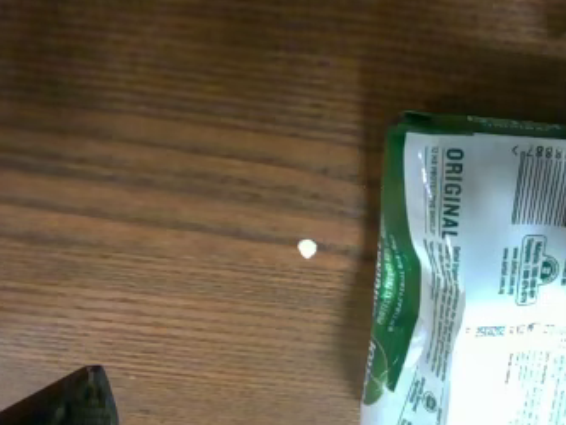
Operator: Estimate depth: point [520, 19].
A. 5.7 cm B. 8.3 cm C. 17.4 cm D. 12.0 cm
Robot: D
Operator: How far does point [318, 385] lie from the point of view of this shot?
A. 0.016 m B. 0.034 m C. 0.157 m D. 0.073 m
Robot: C
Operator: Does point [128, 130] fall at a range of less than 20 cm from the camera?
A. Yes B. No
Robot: A
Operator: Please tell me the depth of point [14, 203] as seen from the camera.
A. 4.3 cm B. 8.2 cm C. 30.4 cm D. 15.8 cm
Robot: D
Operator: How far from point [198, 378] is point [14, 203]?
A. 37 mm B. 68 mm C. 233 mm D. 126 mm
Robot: B
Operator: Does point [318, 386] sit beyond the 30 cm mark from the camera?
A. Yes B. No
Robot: B
